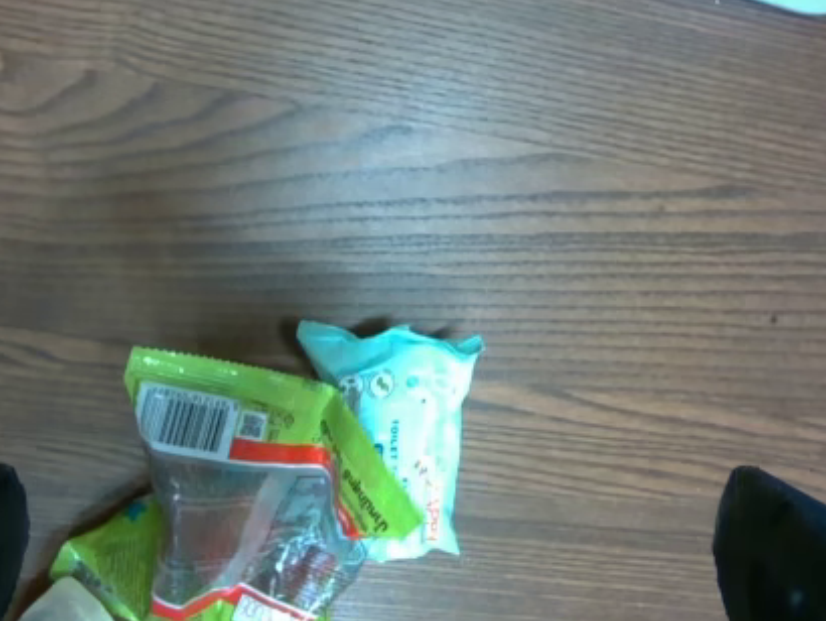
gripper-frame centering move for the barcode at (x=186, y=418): Left 6.5 cm; down 8.5 cm
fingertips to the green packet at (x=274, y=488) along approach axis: 12.4 cm
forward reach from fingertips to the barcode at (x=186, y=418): 12.5 cm
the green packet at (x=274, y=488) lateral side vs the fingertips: Left
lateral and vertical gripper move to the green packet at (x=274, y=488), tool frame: Left 3.4 cm; down 11.9 cm
